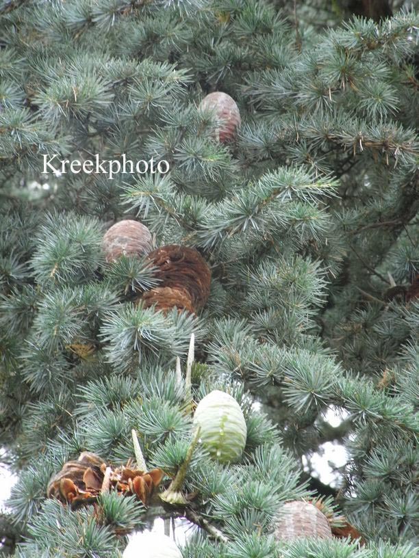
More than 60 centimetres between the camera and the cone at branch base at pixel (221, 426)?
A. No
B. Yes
B. Yes
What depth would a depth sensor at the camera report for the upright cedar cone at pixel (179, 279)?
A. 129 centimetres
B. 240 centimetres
A. 129 centimetres
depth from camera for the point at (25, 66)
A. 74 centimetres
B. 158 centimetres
B. 158 centimetres
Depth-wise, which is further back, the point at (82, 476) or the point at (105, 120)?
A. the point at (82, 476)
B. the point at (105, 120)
B. the point at (105, 120)
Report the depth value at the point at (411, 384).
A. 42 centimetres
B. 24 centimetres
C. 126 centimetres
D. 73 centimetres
C. 126 centimetres
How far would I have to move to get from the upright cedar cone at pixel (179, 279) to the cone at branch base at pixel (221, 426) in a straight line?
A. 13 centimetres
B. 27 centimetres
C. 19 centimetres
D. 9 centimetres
B. 27 centimetres
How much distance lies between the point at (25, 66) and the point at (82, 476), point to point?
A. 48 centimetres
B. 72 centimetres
B. 72 centimetres
